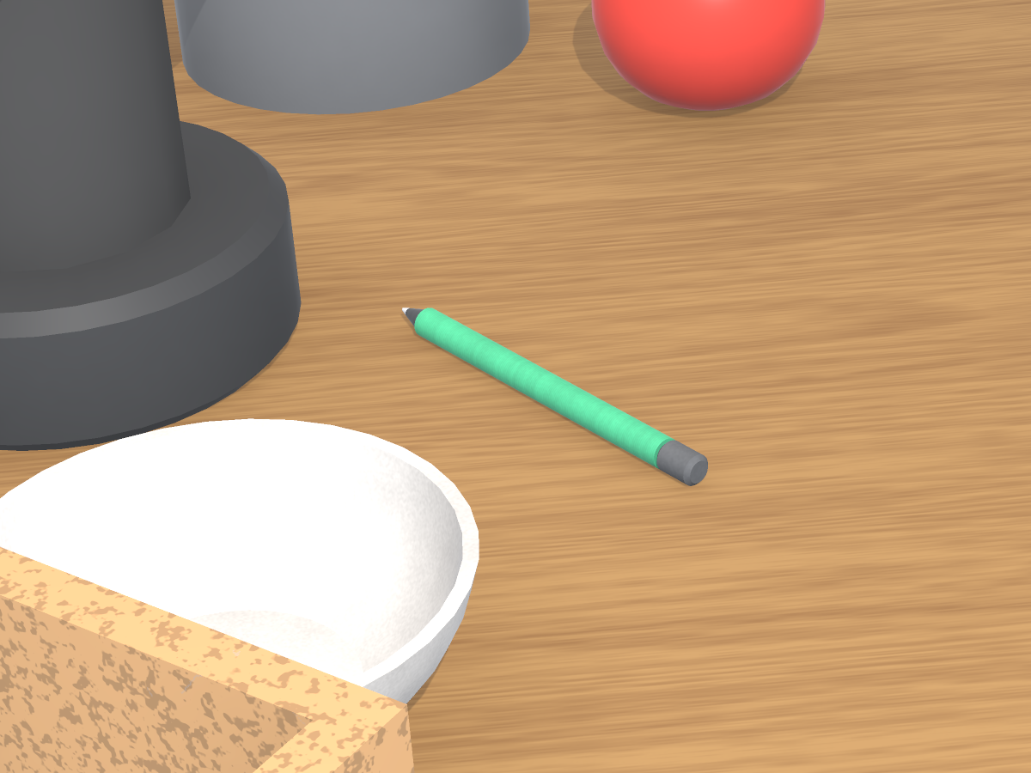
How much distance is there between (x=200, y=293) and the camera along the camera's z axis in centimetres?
55.9

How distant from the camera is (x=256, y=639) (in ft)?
1.621

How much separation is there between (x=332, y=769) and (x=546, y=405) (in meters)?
0.226

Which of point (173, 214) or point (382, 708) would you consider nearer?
point (382, 708)

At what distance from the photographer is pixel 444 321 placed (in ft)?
1.936

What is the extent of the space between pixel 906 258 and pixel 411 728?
8.07 inches

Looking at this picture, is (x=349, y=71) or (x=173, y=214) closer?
(x=173, y=214)

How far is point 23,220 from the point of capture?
0.558 meters

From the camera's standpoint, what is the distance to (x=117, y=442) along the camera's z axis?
50.3 centimetres

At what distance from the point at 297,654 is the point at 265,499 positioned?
35mm

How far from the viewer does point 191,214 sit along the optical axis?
583 mm

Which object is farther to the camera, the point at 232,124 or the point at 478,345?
the point at 232,124

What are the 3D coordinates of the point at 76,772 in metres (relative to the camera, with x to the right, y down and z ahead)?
(-0.068, 0.060, 0.399)

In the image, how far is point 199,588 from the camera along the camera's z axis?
1.655 ft

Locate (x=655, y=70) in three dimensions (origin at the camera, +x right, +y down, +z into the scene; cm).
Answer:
(3.7, -8.3, 67.1)

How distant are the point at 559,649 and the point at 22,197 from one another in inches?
6.31

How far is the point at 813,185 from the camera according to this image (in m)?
0.653

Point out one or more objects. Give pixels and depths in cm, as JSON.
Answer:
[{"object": "pen", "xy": [561, 396], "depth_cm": 56.0}]
